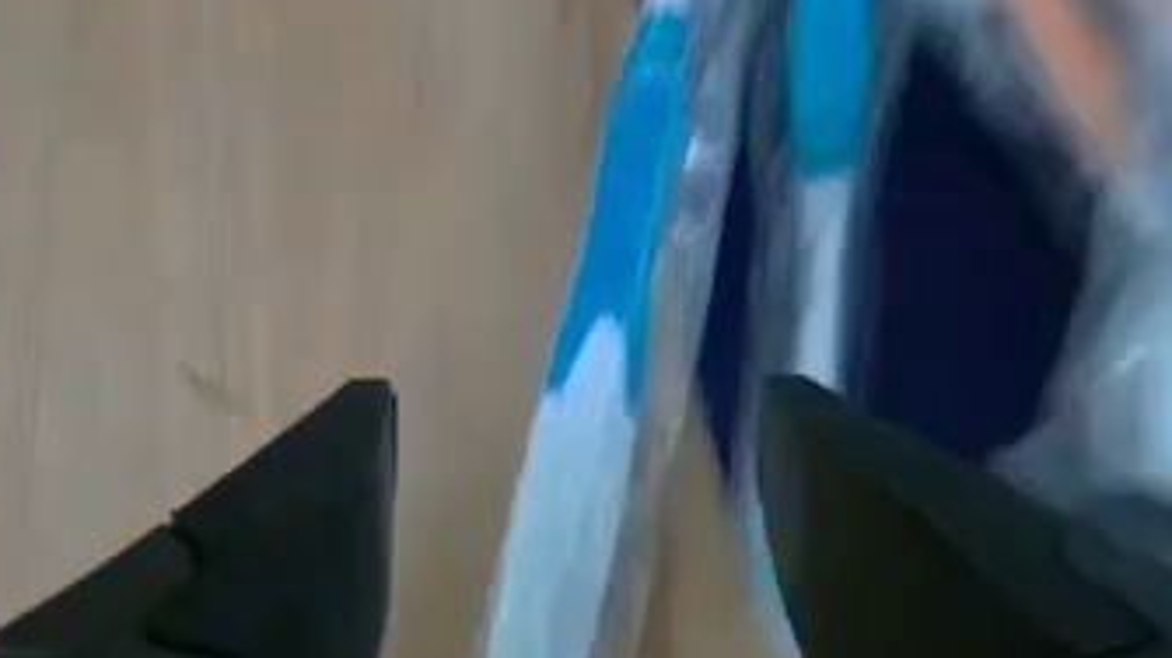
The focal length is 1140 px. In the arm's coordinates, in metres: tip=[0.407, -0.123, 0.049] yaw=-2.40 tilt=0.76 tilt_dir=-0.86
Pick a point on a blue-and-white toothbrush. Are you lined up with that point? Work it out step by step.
Blue-and-white toothbrush: at (568, 516)
Spot straight below the gripper: (535, 492)
Offset right in the picture ≈ 0.004 m
Offset up in the picture ≈ -0.003 m
Picture right, in the arm's axes = (cos(yaw), sin(yaw)) = (cos(-2.40), sin(-2.40)) = (-0.737, -0.675)
Picture up, in the arm's axes = (-sin(yaw), cos(yaw)) = (0.675, -0.737)
Move = offset right × picture right + offset up × picture up = 0.004 × (-0.737, -0.675) + (-0.003) × (0.675, -0.737) = (-0.005, 0.000) m
Target = tip + move = (0.407, -0.123) + (-0.005, 0.000) = (0.402, -0.123) m
Length of the move = √((-0.005)² + 0.000²) = 0.005 m
Lined up (within 0.02 m)? 0.005 < 0.02, so yes
